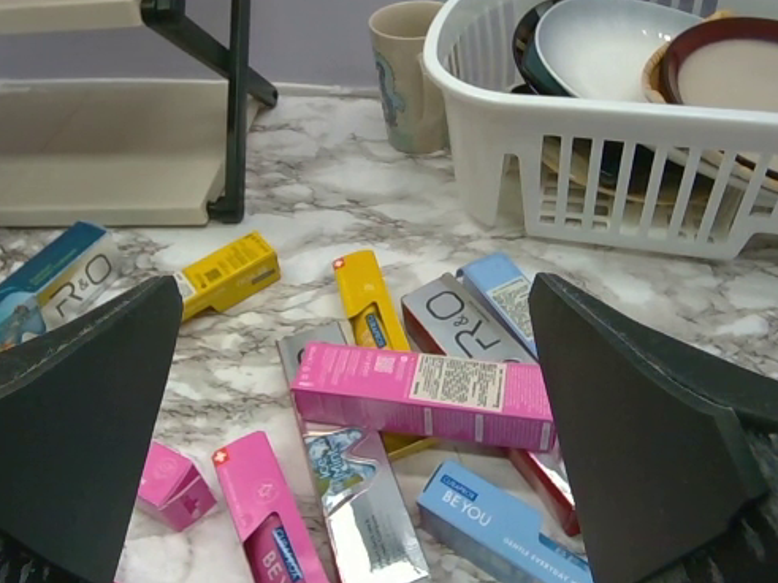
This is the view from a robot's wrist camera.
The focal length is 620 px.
How far am I from the silver carton at column 377, row 552, measured at the fingertips? -> approximately 25 centimetres
Fingertips to the teal-blue carton at column 490, row 528, what's the distance? -> approximately 26 centimetres
What's the approach distance from the fingertips to the pink carton at column 384, row 390? -> approximately 8 centimetres
